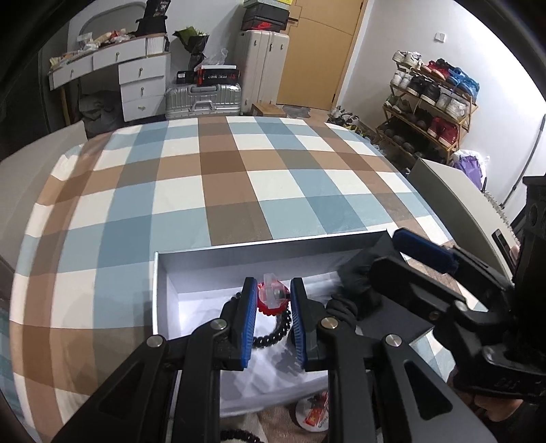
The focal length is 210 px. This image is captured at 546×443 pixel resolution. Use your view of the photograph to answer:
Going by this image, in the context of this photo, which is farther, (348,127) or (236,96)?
(348,127)

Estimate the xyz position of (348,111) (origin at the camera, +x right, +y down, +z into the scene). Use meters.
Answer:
(0.833, -1.353, 1.958)

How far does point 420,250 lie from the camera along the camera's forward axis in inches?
5.05

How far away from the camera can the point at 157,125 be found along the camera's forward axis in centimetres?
35.3

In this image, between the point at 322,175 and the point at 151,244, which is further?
the point at 322,175

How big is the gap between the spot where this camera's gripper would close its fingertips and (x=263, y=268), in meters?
0.030

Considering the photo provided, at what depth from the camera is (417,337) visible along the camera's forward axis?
11.5 cm

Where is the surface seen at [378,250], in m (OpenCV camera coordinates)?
(0.095, 0.015, 0.172)

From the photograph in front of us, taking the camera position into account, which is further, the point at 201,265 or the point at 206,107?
the point at 206,107

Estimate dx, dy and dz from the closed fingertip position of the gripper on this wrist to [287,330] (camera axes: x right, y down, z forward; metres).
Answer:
(0.012, 0.044, 0.026)

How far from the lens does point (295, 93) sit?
1810mm

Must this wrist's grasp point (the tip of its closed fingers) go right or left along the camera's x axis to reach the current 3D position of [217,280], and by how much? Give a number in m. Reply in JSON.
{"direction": "left", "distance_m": 0.043}

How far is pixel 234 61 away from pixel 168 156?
160.5 centimetres

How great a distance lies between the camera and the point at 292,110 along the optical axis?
71.57 inches

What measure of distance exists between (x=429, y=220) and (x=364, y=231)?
26.0 cm

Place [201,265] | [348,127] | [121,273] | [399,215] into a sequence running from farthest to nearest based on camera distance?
1. [348,127]
2. [399,215]
3. [121,273]
4. [201,265]

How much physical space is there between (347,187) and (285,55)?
1.399 m

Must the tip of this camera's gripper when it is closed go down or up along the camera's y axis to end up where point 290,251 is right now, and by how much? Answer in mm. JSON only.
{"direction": "up", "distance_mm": 22}

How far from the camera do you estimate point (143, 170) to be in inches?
10.04

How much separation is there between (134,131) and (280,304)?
44.3 centimetres

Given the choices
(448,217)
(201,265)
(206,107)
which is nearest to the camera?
(201,265)

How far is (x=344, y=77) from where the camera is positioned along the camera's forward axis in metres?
1.740

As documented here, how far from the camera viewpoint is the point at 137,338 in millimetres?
128

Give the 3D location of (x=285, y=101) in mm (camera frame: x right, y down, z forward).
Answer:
(120, -1363, 1859)

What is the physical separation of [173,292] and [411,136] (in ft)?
5.591

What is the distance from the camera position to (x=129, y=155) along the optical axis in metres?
0.274

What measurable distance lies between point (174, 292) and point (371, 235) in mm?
165
